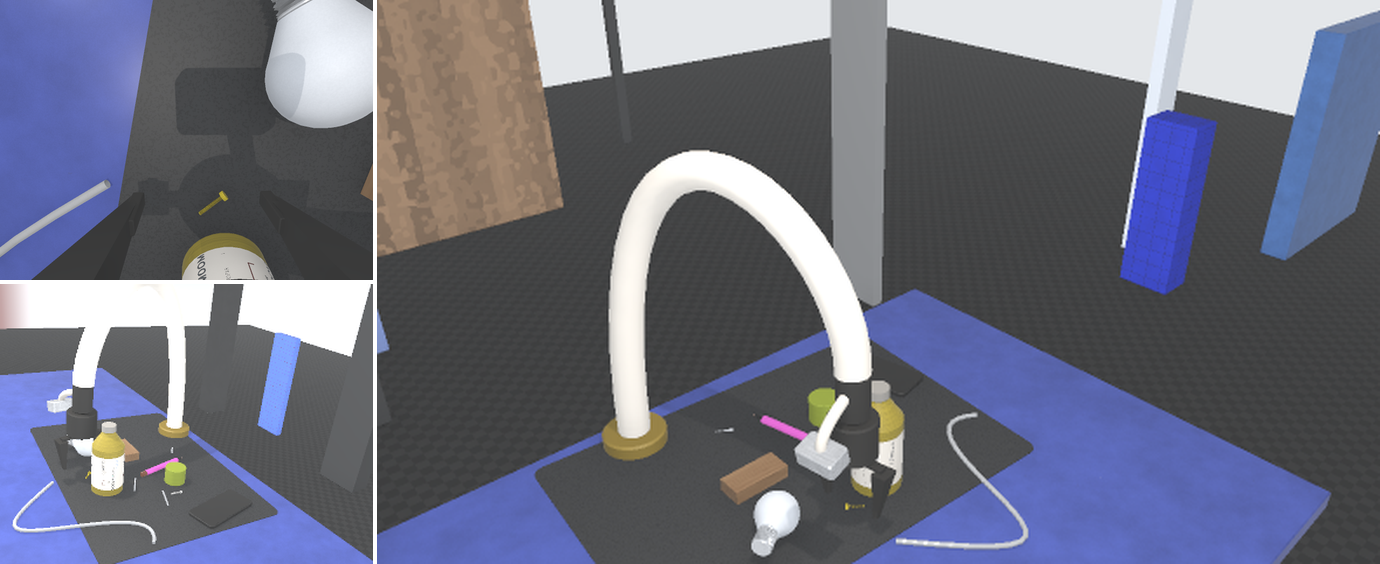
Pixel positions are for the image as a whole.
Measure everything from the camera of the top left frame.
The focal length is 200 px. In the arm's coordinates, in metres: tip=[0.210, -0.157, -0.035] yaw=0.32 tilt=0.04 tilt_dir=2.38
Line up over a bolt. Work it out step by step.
Bolt: at (214, 202)
Where the gripper would land: (199, 179)
Gap right in the picture ≈ 0.010 m
Gap up in the picture ≈ -0.016 m
Picture right, in the arm's axes = (cos(yaw), sin(yaw)) = (cos(0.32), sin(0.32)) = (0.949, 0.315)
Picture up, in the arm's axes = (-sin(yaw), cos(yaw)) = (-0.315, 0.949)
Move = gap right · picture right + gap up · picture up = 0.010 · (0.949, 0.315) + (-0.016) · (-0.315, 0.949) = (0.015, -0.012) m
Target = tip + move = (0.210, -0.157) + (0.015, -0.012) = (0.225, -0.169) m
Distance to move = √(0.015² + (-0.012)²) = 0.019 m
Lined up already (within 0.02 m)? 0.019 < 0.02, so yes
